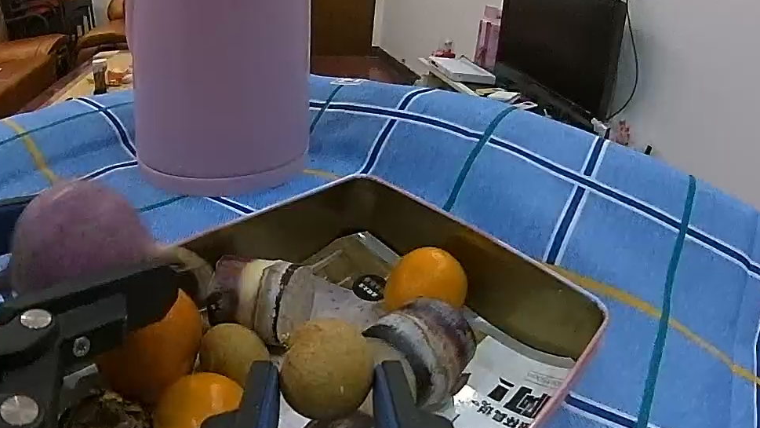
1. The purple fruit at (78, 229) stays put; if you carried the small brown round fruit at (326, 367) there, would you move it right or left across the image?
Left
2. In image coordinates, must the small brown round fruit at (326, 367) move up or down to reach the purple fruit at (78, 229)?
Up
